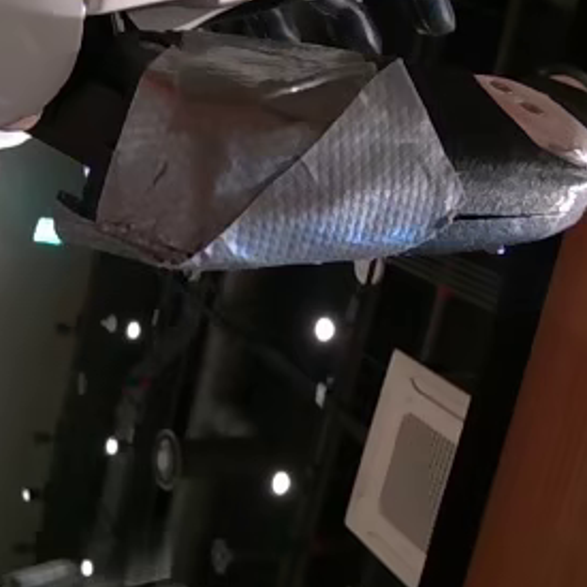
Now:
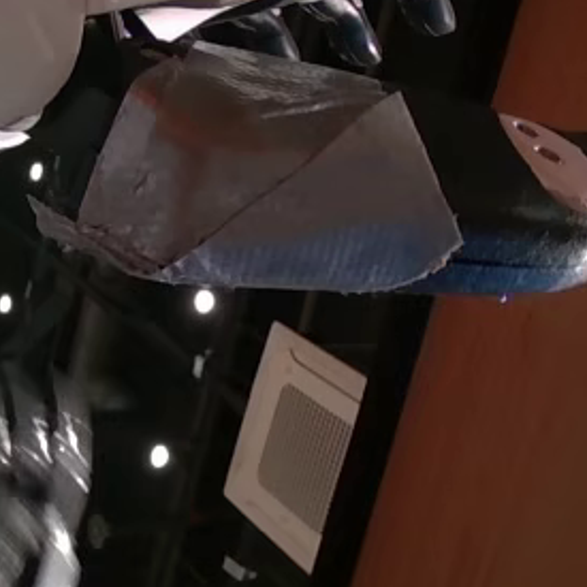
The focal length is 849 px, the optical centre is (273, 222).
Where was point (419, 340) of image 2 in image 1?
[522, 366]
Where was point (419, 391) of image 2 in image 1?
[523, 417]
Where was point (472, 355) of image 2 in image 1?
[576, 381]
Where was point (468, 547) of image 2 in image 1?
[574, 577]
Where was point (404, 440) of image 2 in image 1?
[508, 467]
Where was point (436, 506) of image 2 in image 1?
[541, 535]
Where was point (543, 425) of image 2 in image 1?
out of view
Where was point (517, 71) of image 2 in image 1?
out of view
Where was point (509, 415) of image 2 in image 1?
out of view
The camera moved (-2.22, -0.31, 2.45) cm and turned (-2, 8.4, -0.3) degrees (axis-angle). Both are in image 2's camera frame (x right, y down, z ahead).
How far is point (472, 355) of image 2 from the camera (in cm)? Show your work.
Match in image 1: (576, 381)
Lens distortion: small
With the camera's turn undone = (576, 381) rotated by (2, -8.4, 0.3) degrees = (440, 346)
Shift in x = 440 - 472 = -32 px
Pixels from centre = 440 - 273 = 167 px
Depth = (focal length * move right - pixels from centre * move ahead) / shift = (849 * (-2.22) - 167 * 2.45) / (-32) = (-1884.78 - 409.15) / (-32) = -2293.93 / (-32) = 71.7 cm
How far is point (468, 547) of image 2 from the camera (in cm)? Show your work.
Match in image 1: (574, 577)
Lens distortion: small
With the camera's turn undone = (574, 577) rotated by (2, -8.4, 0.3) degrees = (435, 531)
Shift in x = 435 - 468 = -33 px
Pixels from centre = 435 - 273 = 162 px
Depth = (focal length * move right - pixels from centre * move ahead) / shift = (849 * (-2.22) - 162 * 2.45) / (-33) = (-1884.78 - 396.9) / (-33) = -2281.68 / (-33) = 69.1 cm
